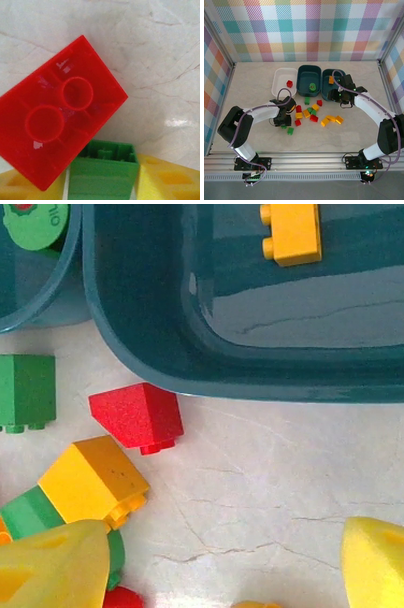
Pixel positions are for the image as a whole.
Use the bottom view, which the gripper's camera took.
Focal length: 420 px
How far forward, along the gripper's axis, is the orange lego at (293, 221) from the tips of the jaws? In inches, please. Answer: 5.0 in
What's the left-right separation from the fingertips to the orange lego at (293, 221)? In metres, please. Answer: right by 0.031 m
